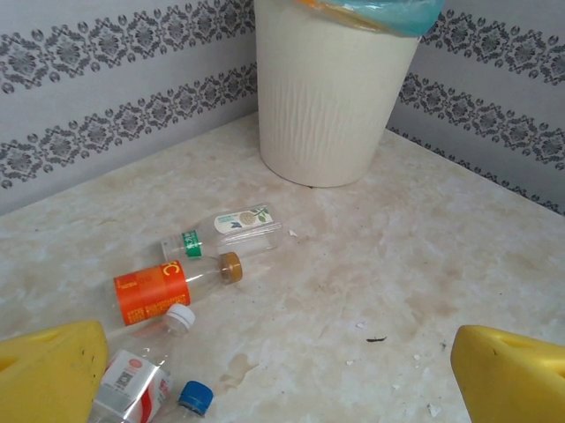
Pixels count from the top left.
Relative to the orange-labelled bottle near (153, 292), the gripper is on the right.
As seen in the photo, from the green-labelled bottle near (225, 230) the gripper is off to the right.
